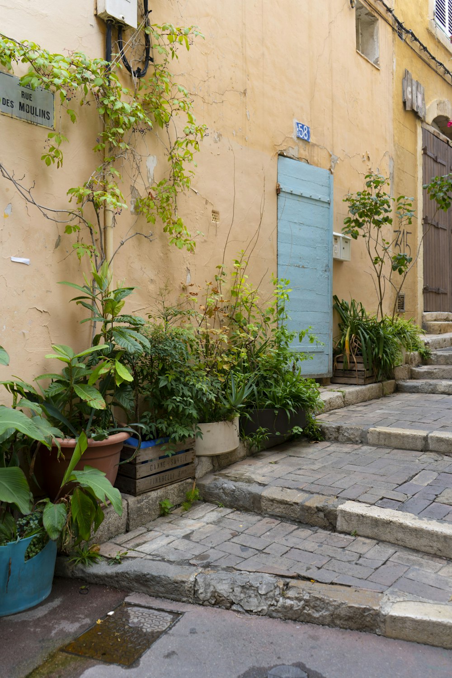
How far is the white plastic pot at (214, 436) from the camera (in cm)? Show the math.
Edges: (195, 440), (239, 439)
True size ≈ 33.2 cm
Apparent size = √((239 − 195)² + (440 − 439)²) = 44 px
Focal length ≈ 540 px
Distance = focal length × true size / apparent size = 540 × 33.2 / 44 = 407.5 cm
